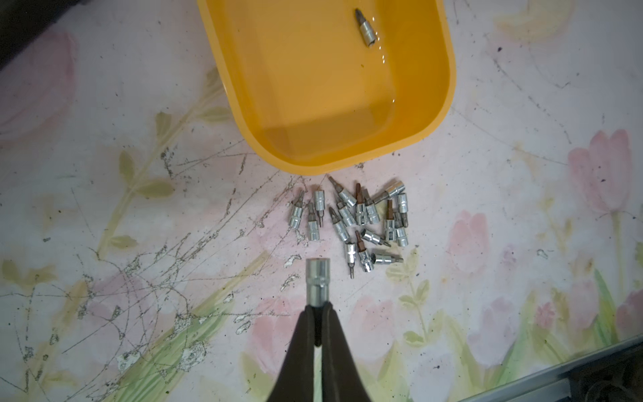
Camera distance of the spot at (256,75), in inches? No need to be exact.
roughly 8 inches
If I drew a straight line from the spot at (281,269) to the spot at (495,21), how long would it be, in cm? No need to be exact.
roughly 34 centimeters
